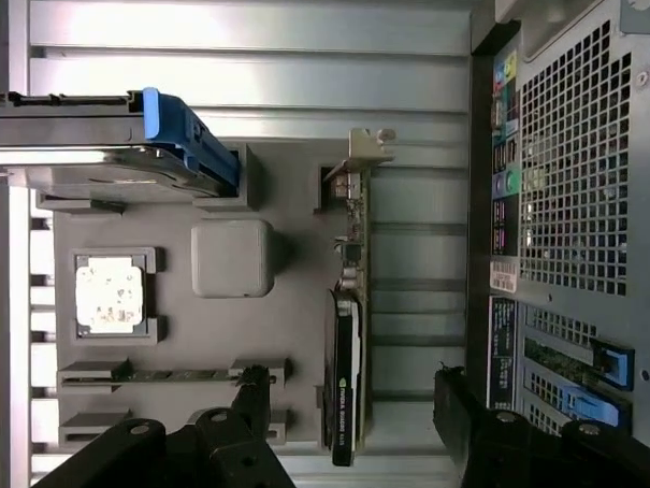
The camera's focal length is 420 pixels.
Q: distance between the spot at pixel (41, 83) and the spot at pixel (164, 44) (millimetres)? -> About 91mm
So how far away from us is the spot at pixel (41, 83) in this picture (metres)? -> About 0.298m
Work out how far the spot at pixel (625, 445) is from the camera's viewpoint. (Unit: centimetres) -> About 8.7cm
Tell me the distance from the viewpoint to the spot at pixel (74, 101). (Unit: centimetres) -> About 14.3cm
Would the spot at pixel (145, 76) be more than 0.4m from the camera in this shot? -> Nope
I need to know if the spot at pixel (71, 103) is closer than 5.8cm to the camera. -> Nope
